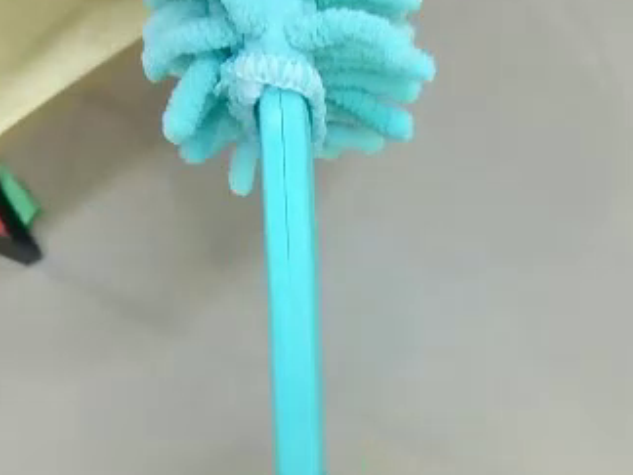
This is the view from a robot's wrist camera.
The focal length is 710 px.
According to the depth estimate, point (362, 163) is 42.7cm from the camera.
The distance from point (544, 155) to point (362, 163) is 11.8cm.
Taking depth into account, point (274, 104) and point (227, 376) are 29.4cm apart.
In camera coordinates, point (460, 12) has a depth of 45.0cm.
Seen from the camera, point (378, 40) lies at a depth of 13.4cm.
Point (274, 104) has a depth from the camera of 12.7cm.
